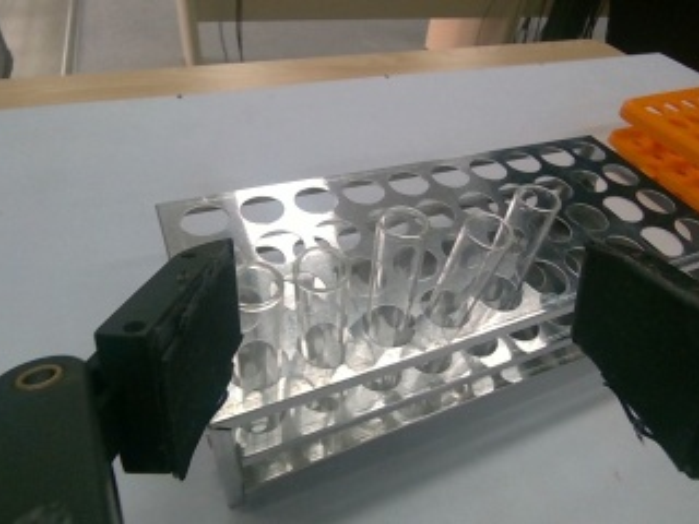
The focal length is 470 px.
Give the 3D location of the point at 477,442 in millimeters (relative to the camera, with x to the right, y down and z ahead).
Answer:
(57, 80, 208)

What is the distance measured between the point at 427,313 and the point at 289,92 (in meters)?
0.322

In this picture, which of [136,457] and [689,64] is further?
[689,64]

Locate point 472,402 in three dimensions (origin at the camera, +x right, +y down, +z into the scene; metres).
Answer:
(0.058, 0.066, 0.221)

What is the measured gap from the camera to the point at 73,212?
288 mm

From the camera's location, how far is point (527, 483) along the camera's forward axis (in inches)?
7.75

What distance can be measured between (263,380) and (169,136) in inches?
10.82

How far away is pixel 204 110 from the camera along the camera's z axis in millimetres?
388

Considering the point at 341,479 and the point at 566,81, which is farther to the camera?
the point at 566,81

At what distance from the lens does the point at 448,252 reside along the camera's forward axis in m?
0.188

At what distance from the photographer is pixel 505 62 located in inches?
22.49

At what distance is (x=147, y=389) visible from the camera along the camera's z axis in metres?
0.067

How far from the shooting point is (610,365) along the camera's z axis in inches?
3.55

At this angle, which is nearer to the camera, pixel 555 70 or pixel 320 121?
pixel 320 121

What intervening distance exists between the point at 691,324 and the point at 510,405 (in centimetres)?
16.3

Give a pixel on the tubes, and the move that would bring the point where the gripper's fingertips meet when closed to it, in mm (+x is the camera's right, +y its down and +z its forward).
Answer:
(409,284), offset (10, 2, 61)

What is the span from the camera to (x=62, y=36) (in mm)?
2009

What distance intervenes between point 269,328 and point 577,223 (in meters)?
0.145
